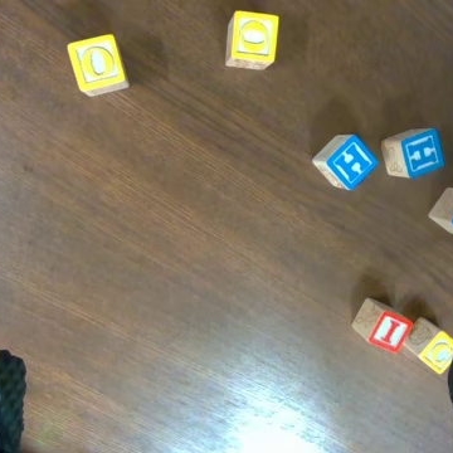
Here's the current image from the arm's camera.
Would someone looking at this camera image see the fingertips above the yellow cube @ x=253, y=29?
no
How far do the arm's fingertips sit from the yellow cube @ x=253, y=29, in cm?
24.2
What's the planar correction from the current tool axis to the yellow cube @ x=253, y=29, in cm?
right by 2.0 and up by 7.1
